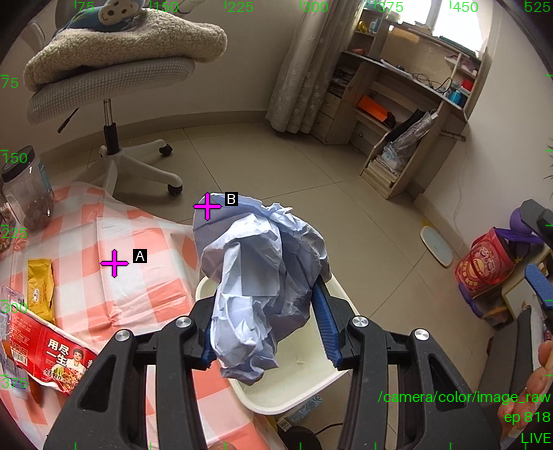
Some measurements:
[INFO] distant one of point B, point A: point A
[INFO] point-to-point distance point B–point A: 28 centimeters
